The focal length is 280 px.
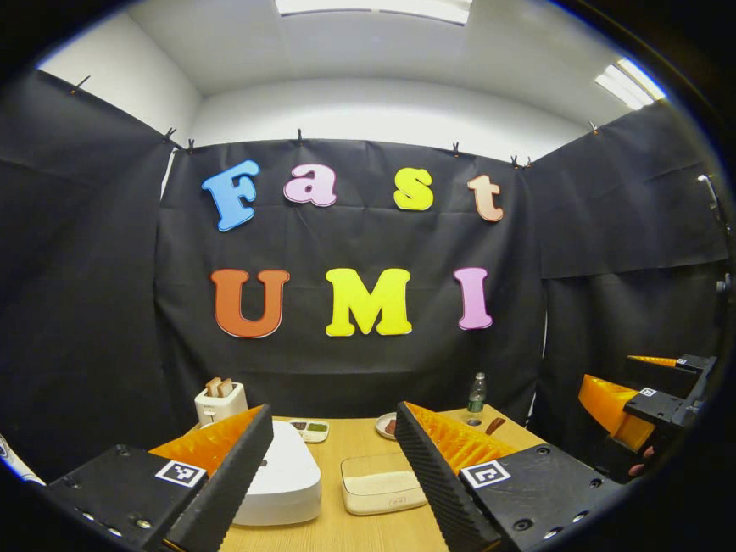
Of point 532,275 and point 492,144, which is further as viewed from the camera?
point 492,144

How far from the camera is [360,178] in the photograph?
1.123 meters

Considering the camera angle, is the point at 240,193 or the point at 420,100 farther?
the point at 420,100

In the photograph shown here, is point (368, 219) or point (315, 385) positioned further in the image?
point (368, 219)

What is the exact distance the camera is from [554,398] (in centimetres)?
85.7

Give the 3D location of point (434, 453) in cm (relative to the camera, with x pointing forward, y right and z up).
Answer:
(8.5, 2.9, -8.1)

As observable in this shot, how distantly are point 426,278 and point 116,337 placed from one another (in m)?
1.234

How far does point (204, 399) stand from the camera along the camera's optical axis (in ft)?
1.945

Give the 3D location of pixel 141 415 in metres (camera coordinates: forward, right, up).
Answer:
(0.605, -0.840, -0.590)

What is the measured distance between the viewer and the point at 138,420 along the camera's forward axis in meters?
0.584

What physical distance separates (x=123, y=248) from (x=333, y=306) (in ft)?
2.880

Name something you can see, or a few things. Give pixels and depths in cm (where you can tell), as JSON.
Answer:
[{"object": "toaster", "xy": [221, 403], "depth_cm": 60.1}, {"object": "rice cooker", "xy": [277, 482], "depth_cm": 24.6}, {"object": "table", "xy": [345, 537]}]

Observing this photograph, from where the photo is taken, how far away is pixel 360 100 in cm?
125.9

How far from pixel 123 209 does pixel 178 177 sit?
1.236 ft

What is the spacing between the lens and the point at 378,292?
1.074 metres

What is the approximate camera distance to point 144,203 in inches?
30.80

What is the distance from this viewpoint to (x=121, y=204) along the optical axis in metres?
0.658

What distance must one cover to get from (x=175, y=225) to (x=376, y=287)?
36.40 inches
